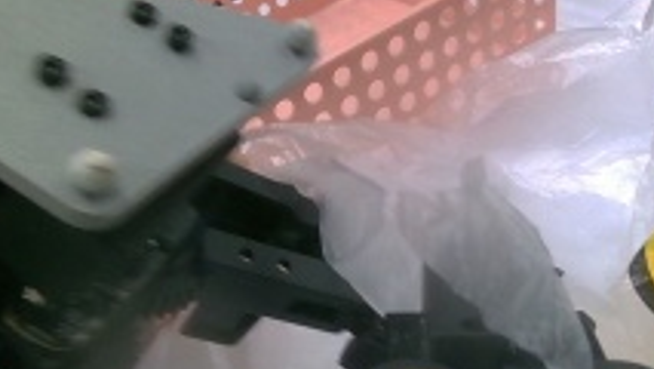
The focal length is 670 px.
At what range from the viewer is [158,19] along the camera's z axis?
13.0cm

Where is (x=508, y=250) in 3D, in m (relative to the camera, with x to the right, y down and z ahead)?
(0.026, 0.009, 0.092)

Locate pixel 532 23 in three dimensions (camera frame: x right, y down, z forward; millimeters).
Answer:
(103, -81, 330)

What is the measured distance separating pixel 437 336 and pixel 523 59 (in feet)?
0.824

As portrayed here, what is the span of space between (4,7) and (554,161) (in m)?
0.232

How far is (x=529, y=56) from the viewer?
1.004ft

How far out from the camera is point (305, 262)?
0.580 feet

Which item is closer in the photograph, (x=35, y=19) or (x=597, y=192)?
(x=35, y=19)

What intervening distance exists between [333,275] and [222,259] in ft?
0.106

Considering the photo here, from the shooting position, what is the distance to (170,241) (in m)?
0.153

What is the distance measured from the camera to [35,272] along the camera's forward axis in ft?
0.442

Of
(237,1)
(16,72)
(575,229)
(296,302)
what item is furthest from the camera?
(237,1)

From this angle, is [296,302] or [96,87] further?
[296,302]

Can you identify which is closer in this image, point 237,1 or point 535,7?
point 535,7

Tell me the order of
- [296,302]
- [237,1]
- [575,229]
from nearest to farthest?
[296,302] < [575,229] < [237,1]

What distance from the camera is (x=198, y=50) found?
0.433 ft

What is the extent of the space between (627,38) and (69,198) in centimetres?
25.8

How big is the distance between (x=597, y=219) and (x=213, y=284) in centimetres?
17.6

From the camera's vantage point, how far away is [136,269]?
0.479 feet

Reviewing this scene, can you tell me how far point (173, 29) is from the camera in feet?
0.428

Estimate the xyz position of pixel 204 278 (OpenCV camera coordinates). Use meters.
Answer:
(-0.028, 0.022, 0.160)

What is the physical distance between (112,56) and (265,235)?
0.262 ft

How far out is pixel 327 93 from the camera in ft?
0.928
